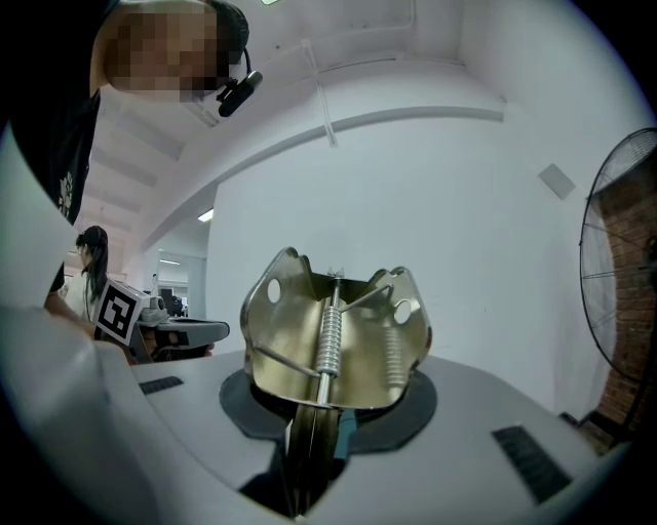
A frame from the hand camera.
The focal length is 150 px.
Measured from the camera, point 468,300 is 50 cm away.
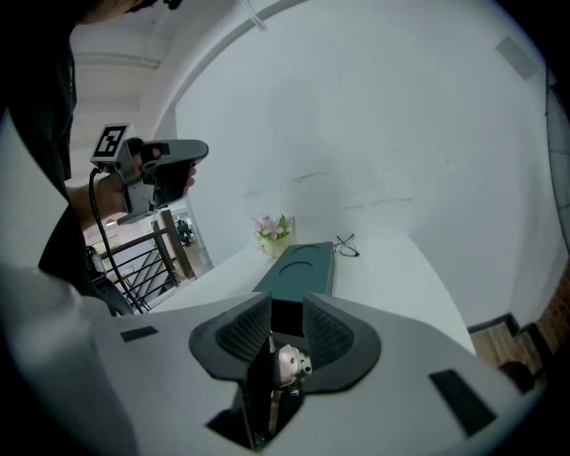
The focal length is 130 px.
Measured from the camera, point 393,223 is 44 cm away.
